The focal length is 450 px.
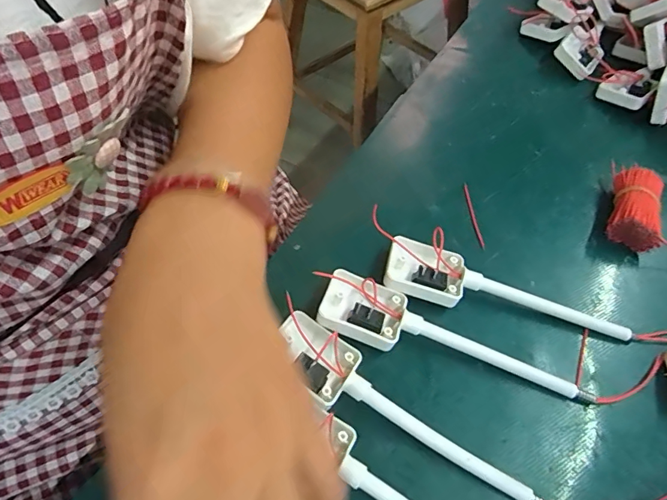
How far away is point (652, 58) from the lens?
390 mm

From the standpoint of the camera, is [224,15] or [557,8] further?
[557,8]

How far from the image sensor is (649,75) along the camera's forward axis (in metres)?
0.398

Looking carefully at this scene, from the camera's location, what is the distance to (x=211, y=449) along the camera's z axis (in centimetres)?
14.2

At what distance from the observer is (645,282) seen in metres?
0.305

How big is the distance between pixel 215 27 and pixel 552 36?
33.3 centimetres

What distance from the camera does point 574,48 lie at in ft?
1.363

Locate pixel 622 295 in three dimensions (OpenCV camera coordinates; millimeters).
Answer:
(188, 29, 293)

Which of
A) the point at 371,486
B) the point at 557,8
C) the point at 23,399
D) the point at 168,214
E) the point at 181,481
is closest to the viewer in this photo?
the point at 181,481

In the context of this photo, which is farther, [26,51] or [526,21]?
[526,21]

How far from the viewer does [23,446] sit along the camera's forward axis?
0.285 metres

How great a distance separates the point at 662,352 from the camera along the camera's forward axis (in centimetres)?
27.1

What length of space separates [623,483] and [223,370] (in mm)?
219

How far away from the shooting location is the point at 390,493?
213 millimetres

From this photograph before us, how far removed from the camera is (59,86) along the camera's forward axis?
0.160m

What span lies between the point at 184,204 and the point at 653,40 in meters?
0.420

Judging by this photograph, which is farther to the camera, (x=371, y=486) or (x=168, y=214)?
(x=371, y=486)

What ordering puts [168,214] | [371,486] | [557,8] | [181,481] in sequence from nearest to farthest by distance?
[181,481] → [168,214] → [371,486] → [557,8]

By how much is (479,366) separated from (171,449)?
18.3cm

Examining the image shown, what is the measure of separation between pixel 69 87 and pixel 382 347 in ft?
0.624

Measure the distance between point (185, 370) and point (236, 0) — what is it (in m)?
0.197

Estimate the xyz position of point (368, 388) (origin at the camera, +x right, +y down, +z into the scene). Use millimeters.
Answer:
(19, 73, 239)

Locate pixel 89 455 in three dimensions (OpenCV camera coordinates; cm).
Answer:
(-16.5, 13.9, 30.4)
